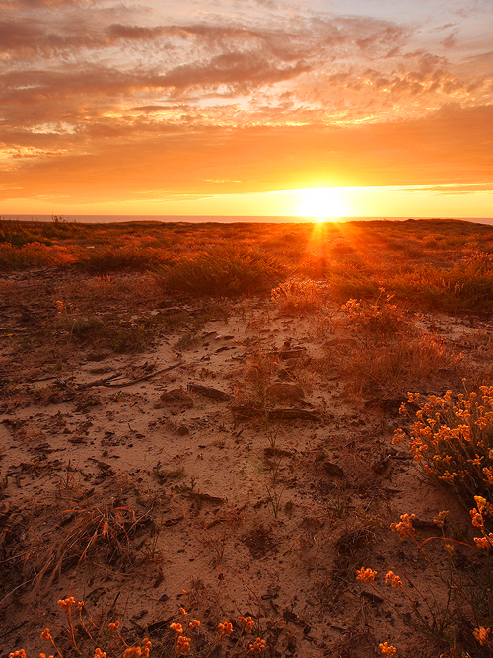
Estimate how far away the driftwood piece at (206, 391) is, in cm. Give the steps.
Edge pixels: (187, 384), (230, 399)
Real size ≈ 40.3 cm
Size in the image = √((230 − 187)² + (399 − 384)²) = 46 px
Focal length ≈ 410 px
Depth = focal length × real size / size in the image = 410 × 40.3 / 46 = 359.2 cm
